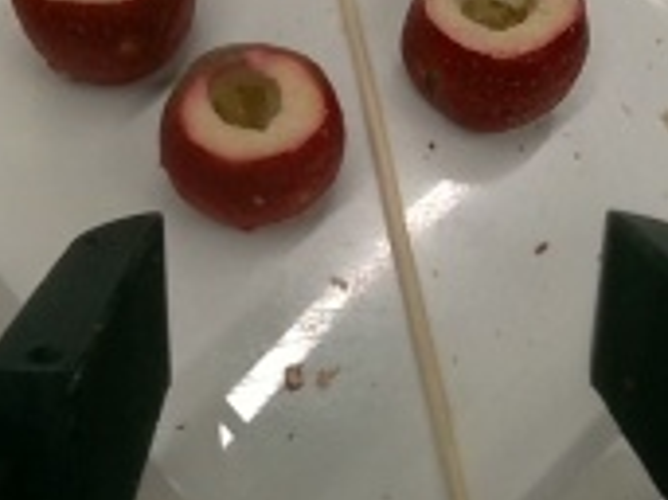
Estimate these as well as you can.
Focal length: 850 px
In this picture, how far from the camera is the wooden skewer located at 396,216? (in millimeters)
It's 140 mm away.
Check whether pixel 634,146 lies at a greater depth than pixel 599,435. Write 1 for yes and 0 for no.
1
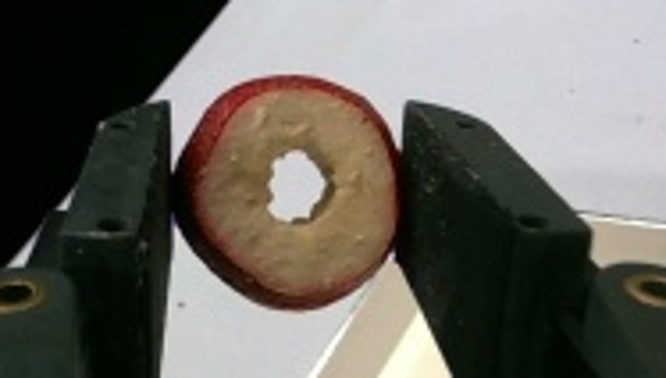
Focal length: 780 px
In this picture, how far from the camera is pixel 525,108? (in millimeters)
It's 304 mm away.
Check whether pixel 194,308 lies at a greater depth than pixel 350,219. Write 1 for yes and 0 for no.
1
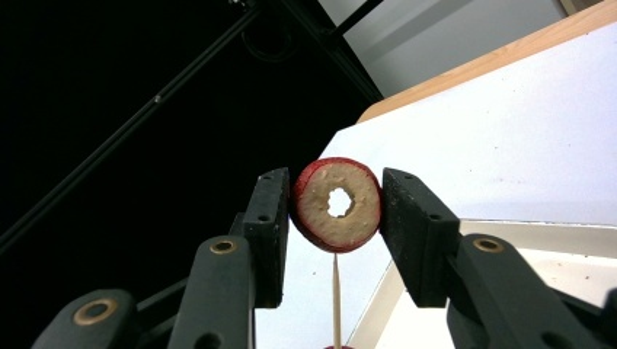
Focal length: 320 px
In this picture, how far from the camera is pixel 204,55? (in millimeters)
It's 1188 mm away.
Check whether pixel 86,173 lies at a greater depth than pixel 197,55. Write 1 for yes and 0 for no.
0
